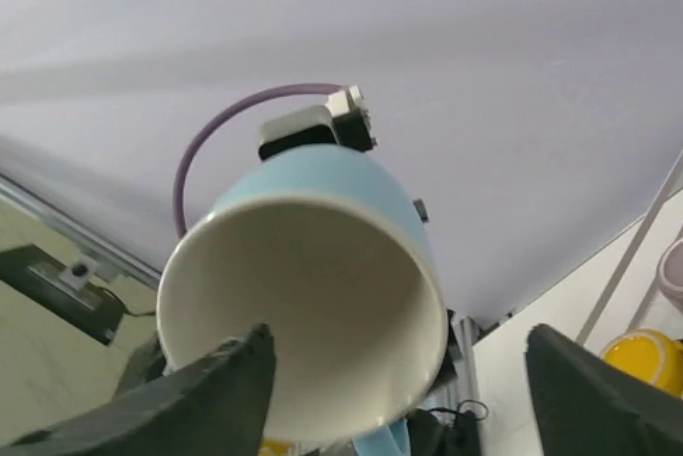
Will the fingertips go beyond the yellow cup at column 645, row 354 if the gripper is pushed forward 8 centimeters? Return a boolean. False
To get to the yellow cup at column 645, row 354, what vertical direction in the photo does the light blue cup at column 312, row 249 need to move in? Down
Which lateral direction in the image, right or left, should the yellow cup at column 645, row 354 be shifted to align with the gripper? Left
